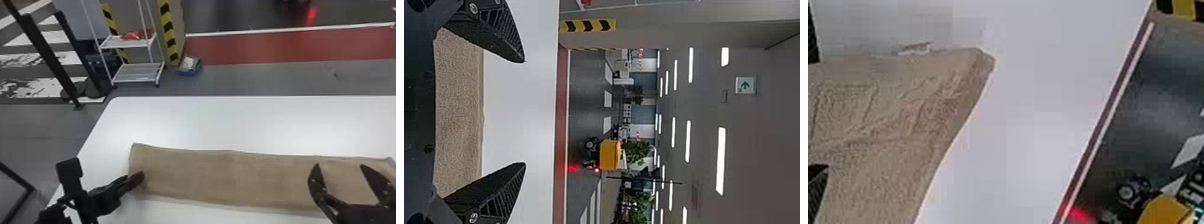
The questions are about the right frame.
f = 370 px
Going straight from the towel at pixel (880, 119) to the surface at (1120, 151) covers 3691mm.
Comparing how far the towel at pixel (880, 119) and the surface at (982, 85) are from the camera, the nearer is the towel at pixel (880, 119).
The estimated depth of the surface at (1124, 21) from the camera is 447mm.
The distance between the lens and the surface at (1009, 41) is 310mm.
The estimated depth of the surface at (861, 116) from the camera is 211mm.
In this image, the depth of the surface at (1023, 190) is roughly 441mm.
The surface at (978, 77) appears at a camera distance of 277mm.
